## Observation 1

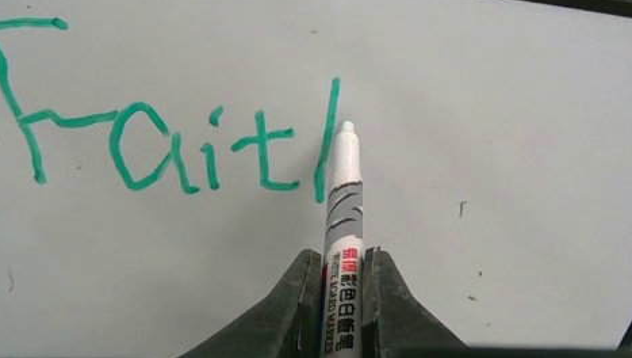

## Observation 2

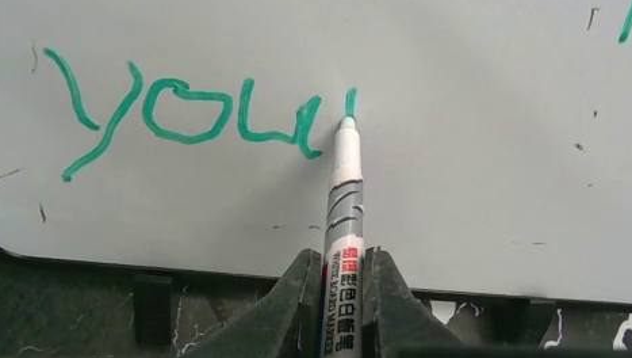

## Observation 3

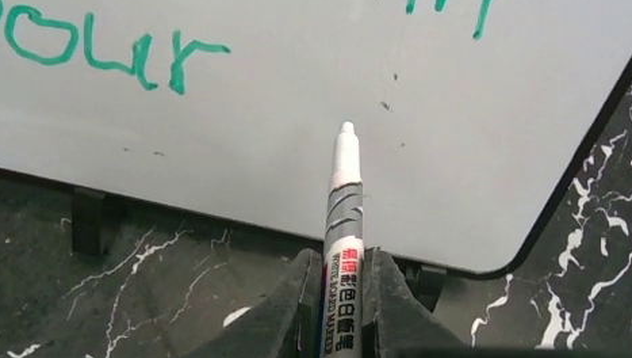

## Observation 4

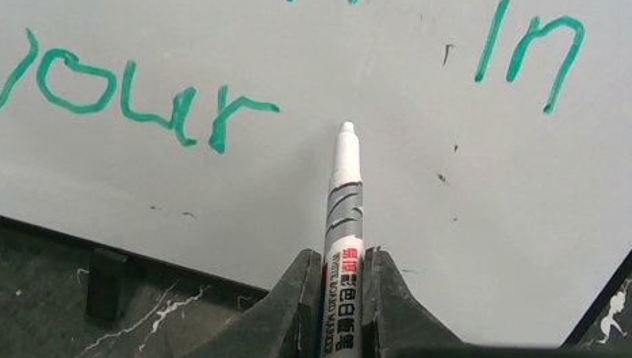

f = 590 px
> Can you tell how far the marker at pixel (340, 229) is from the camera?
14.9 centimetres
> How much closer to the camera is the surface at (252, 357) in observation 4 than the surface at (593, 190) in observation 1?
13.1 centimetres
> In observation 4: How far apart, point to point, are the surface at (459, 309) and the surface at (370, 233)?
5.7 centimetres
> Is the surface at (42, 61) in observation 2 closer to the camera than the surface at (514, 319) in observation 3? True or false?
true
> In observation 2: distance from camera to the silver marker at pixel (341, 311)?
12.7 centimetres
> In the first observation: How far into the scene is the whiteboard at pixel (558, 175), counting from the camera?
20.9 centimetres
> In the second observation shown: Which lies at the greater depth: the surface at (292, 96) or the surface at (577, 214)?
the surface at (577, 214)
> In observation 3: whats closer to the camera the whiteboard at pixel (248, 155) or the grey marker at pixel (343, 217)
the grey marker
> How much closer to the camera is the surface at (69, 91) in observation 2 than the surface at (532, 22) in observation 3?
3.1 centimetres
